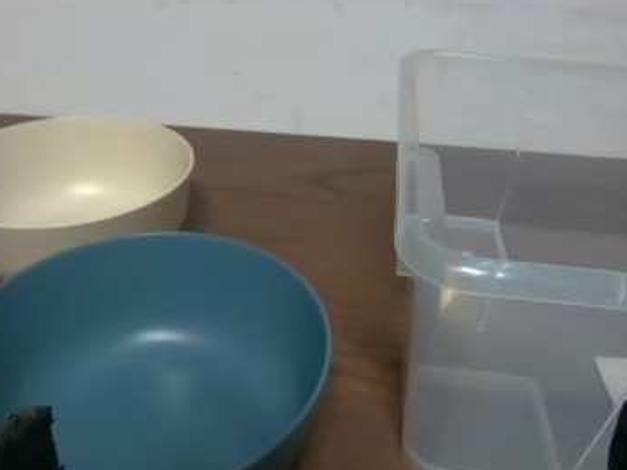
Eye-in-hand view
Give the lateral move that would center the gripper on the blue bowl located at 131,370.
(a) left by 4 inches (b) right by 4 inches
a
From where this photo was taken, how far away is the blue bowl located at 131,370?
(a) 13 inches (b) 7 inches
a
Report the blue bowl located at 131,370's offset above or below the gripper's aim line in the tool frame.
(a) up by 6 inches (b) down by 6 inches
b
